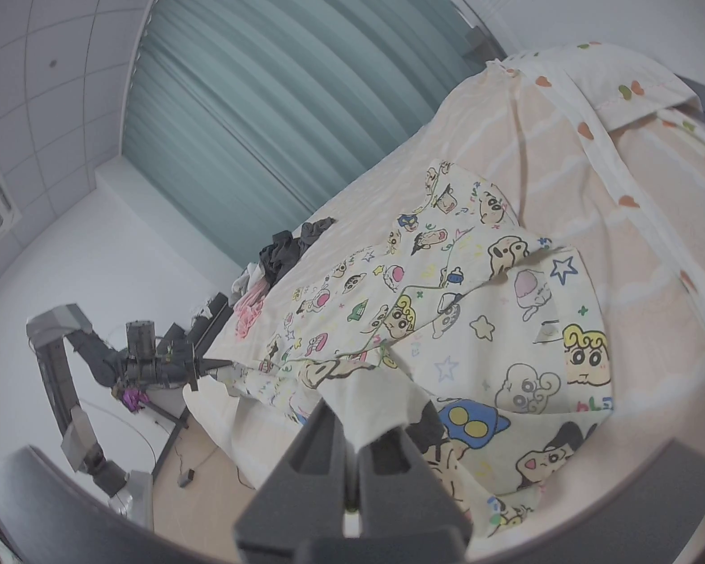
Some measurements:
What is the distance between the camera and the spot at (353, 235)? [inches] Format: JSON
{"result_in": 25}
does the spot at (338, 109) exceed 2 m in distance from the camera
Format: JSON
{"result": false}
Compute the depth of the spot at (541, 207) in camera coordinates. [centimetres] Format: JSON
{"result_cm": 20}
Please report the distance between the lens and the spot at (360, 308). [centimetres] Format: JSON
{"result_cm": 37}
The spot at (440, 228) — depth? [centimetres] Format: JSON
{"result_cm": 32}
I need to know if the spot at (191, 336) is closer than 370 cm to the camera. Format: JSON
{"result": true}
